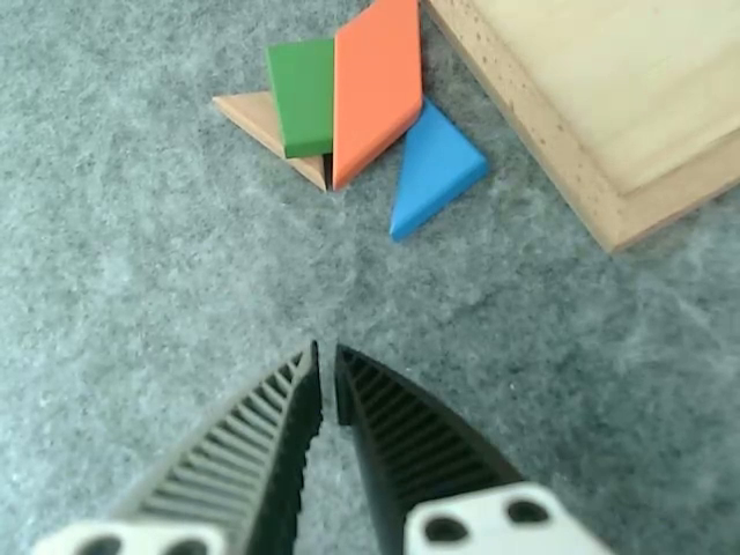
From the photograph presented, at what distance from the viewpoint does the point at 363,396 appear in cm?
10.7

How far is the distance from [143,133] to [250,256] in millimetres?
61

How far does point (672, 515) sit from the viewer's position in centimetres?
12.4

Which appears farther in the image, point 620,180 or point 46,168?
point 46,168

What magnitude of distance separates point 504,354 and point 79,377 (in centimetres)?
12.3

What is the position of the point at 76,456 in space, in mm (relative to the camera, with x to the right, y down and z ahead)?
(-82, 53, 153)

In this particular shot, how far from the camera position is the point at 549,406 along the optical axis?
13.1cm

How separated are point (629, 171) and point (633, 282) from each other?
28 mm

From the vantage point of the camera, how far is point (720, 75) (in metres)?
0.14

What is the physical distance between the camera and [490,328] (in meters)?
0.14

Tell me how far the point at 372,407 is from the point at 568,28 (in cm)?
11.6

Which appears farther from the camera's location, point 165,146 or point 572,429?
point 165,146

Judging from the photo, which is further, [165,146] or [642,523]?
[165,146]

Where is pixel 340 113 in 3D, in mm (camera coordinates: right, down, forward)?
(-5, -44, 146)

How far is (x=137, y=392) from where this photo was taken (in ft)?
0.50

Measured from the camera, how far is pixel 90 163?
174 millimetres

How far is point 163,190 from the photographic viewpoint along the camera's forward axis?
163 mm

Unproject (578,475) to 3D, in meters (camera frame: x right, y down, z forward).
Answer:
(0.053, 0.049, 0.128)

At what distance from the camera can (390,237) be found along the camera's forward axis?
0.14m

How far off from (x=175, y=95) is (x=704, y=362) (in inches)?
6.79

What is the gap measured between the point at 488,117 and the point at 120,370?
128 millimetres
